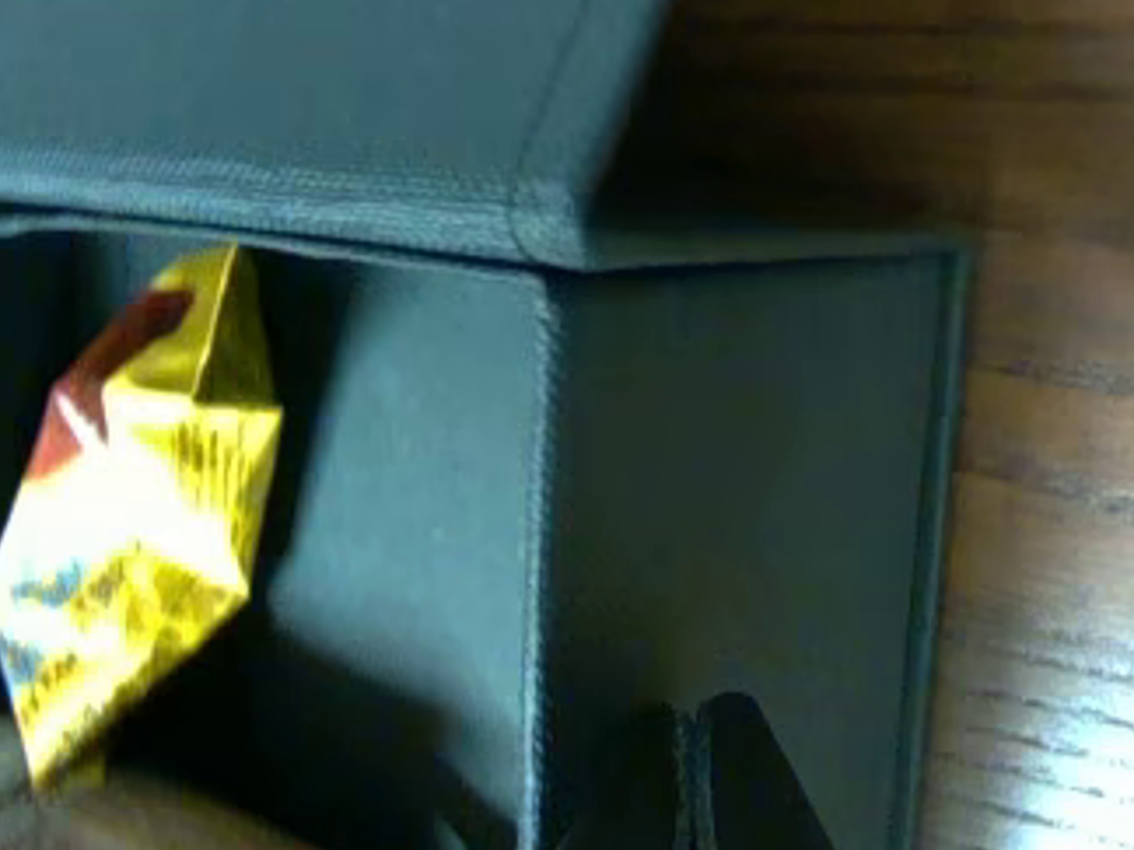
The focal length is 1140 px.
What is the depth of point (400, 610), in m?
0.198
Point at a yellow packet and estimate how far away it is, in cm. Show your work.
Location: (131, 536)
Edges: (89, 738), (184, 261)
Apparent span = sqrt((184 - 89)**2 + (738 - 261)**2) = 486 px
Physical span ~ 8.6 cm
Depth = focal length * physical span / apparent span = 1140 * 8.6 / 486 = 20.2 cm
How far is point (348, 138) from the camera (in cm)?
8.9
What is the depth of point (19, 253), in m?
0.225
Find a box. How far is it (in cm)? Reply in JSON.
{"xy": [113, 5], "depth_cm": 11.3}
